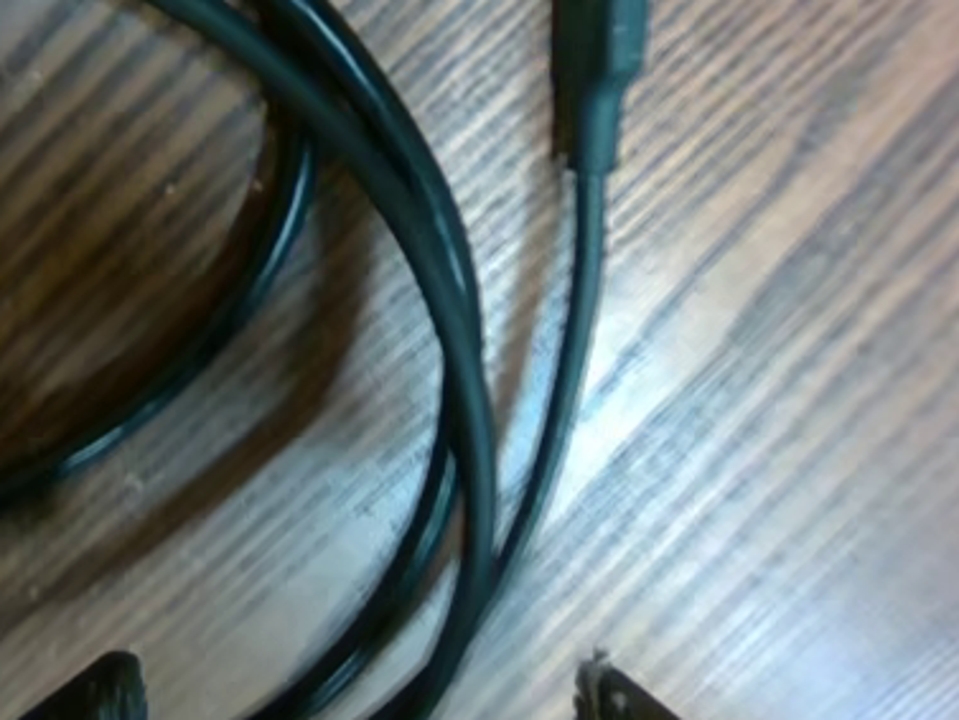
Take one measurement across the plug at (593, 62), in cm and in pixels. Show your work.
True span ≈ 1.1 cm
Opposite edges: (553, 62), (642, 62)
Span in pixels = 642 - 553 = 89 px
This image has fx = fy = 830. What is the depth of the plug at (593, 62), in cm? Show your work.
Depth = focal length * true span / span in pixels = 830 * 1.1 / 89 = 10.3 cm
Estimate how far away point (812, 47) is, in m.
0.110
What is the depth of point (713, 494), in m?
0.138
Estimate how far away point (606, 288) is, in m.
0.117
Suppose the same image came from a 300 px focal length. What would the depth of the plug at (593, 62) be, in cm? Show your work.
Depth = focal length * true span / span in pixels = 300 * 1.1 / 89 = 3.7 cm
